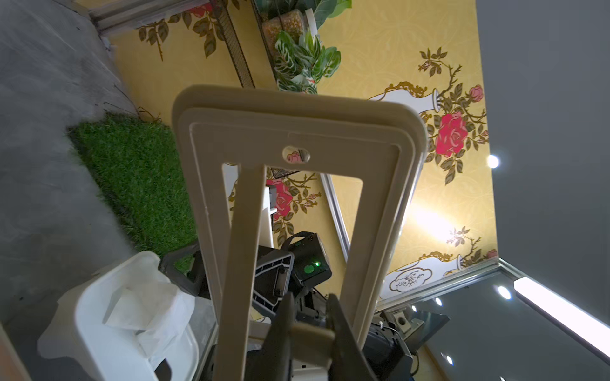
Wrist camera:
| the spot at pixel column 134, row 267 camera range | 0.277 m |
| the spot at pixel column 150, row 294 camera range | 0.262 m |
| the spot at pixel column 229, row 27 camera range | 0.551 m |
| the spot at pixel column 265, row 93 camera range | 0.079 m |
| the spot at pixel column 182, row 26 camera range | 0.544 m |
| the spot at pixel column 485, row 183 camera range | 0.740 m |
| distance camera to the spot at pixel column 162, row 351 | 0.278 m |
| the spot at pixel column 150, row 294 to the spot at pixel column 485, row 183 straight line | 0.956 m |
